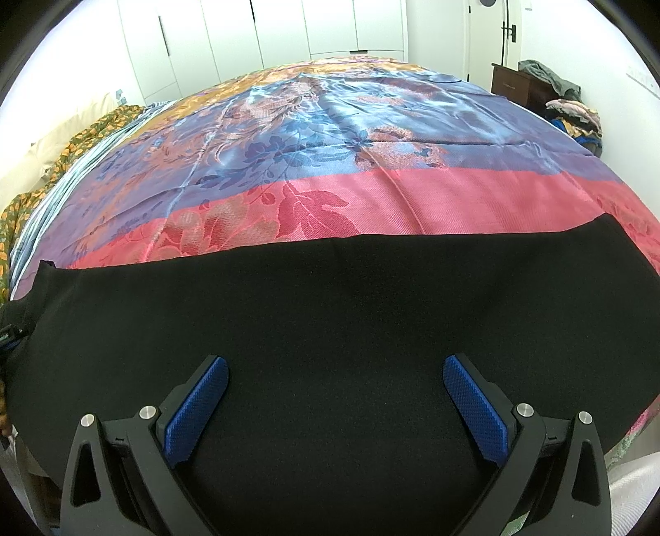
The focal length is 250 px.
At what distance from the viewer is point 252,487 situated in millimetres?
79

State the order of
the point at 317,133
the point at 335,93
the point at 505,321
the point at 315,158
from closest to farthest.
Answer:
the point at 505,321
the point at 315,158
the point at 317,133
the point at 335,93

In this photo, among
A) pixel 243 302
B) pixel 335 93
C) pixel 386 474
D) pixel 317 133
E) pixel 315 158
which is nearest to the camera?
pixel 386 474

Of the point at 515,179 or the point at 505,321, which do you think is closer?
the point at 505,321

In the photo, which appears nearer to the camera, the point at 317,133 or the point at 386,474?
the point at 386,474

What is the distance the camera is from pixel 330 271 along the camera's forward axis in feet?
0.469

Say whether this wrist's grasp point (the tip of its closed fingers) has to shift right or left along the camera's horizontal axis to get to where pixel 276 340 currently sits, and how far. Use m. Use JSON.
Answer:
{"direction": "left", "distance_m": 0.029}

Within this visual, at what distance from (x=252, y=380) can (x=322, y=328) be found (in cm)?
4.4

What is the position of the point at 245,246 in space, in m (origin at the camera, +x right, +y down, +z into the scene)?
(-0.059, -0.024, 0.165)

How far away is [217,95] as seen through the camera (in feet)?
2.404

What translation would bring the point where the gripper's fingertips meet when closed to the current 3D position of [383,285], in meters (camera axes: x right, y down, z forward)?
(0.026, -0.035, 0.005)

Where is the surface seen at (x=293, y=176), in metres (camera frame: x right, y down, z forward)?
(-0.036, -0.097, 0.219)

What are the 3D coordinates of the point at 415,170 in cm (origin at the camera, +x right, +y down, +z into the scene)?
(7.4, -9.9, 20.1)

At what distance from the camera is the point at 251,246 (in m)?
0.163

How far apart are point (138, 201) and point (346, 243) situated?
1.058 ft

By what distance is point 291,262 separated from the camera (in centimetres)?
15.0

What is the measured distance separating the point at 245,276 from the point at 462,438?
14.4 centimetres

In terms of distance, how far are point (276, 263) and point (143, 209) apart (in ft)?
0.803

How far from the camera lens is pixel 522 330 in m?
0.108

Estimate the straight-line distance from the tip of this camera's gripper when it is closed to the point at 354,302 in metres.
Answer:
0.028

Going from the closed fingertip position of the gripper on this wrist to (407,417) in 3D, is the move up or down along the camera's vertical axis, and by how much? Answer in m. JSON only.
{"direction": "down", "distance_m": 0.021}

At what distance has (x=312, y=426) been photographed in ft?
0.318

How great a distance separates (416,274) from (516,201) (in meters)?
0.124

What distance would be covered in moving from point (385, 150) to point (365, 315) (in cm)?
18.4

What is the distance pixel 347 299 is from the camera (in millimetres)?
132

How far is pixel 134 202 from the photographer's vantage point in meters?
0.275
